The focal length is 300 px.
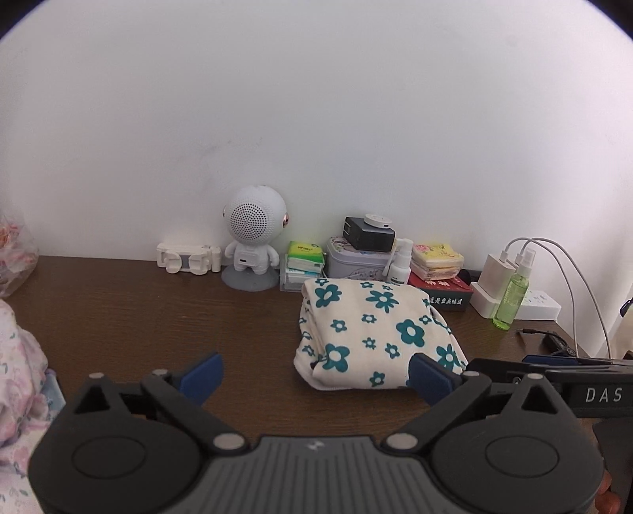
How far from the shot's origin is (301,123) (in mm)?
358

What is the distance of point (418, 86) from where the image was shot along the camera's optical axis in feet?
1.109

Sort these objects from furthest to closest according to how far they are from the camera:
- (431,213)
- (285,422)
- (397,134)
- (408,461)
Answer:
1. (431,213)
2. (397,134)
3. (285,422)
4. (408,461)

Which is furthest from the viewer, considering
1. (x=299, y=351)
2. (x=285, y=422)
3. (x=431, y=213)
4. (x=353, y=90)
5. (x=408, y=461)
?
(x=431, y=213)

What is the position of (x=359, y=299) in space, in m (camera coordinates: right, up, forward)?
(0.042, -0.014, 0.291)

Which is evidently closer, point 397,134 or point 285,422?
point 285,422

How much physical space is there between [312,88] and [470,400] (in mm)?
402

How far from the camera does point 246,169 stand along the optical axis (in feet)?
1.248

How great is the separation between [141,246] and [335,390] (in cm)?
37.1

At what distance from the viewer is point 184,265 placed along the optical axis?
39.2 cm

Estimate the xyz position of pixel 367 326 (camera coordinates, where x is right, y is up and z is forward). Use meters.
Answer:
(0.046, -0.037, 0.262)

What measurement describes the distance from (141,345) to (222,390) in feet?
0.338

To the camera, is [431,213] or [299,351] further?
[431,213]

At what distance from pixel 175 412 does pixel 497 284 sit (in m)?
0.456

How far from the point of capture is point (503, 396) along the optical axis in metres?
0.077

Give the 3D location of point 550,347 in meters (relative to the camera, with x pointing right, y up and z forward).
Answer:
(0.360, -0.095, 0.338)

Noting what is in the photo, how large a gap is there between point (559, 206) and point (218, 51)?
2.242 ft

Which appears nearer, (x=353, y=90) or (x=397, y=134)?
(x=353, y=90)

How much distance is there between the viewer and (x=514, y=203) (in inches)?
17.25

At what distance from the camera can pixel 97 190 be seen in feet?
1.164

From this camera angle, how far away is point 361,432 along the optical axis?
212mm

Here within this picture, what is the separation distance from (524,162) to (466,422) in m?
0.539

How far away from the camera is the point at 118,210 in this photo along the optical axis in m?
0.377
